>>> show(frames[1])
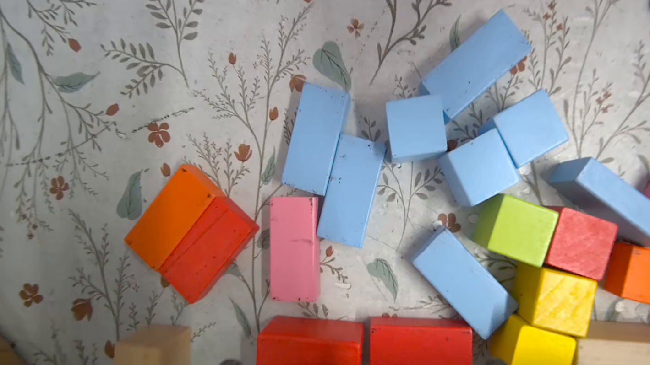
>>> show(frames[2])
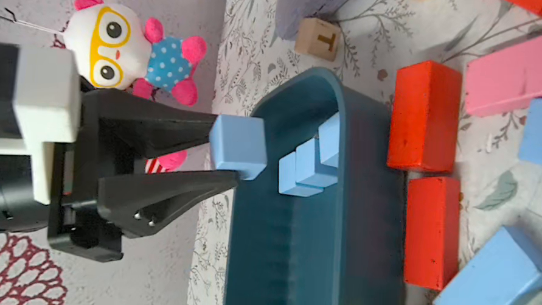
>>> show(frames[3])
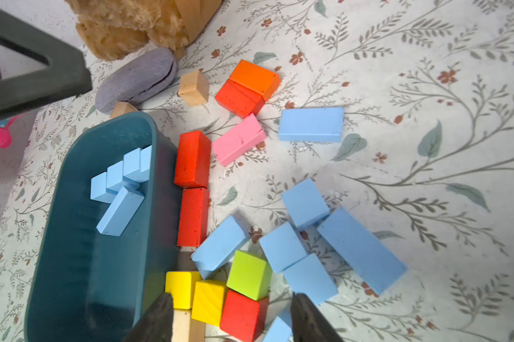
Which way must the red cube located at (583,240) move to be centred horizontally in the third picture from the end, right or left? Left.
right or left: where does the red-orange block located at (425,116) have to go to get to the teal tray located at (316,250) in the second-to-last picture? Left.
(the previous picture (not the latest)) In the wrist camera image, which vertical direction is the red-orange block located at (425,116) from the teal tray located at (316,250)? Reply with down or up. Up.
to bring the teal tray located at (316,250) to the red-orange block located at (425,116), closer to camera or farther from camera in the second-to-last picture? Closer.
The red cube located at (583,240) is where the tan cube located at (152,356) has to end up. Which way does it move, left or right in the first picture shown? Right.
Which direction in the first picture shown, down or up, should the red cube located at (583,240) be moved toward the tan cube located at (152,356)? Down.
